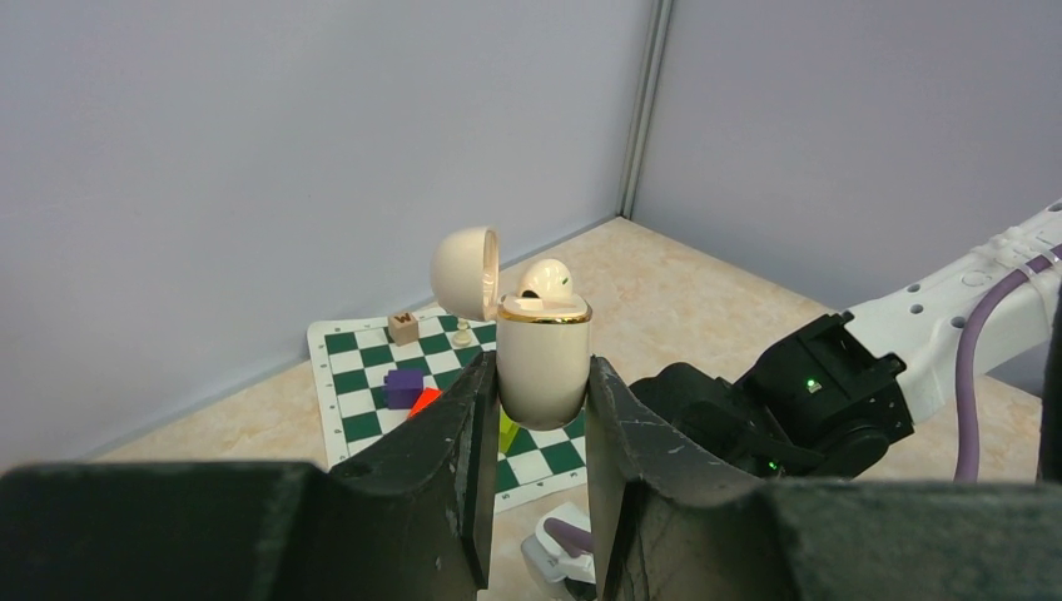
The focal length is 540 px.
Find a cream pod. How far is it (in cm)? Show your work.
Location: (544, 313)
Opposite edges: (468, 229), (579, 410)
Size in the image = sqrt((579 - 468)^2 + (410 - 229)^2) = 212 px
Real size: about 4.9 cm
Depth = focal length * real size / size in the image = 540 * 4.9 / 212 = 12.5 cm
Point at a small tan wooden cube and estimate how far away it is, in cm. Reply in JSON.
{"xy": [403, 328], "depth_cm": 68.6}
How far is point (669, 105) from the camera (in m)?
0.993
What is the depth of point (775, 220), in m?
0.939
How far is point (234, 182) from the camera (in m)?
0.540
